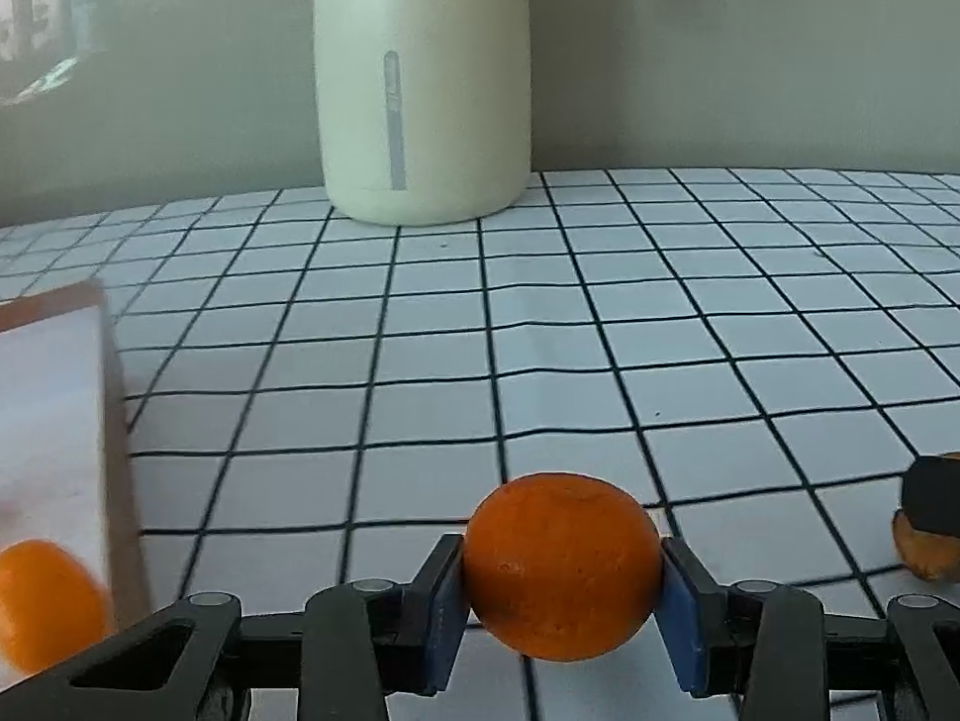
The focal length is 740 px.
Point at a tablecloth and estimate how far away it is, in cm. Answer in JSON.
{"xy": [763, 337], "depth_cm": 31.2}
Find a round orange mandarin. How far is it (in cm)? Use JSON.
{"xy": [562, 565], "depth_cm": 12.4}
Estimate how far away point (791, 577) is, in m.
0.19
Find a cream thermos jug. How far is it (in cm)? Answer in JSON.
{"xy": [422, 10], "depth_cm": 36.3}
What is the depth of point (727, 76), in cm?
53.2
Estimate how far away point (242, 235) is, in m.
0.42
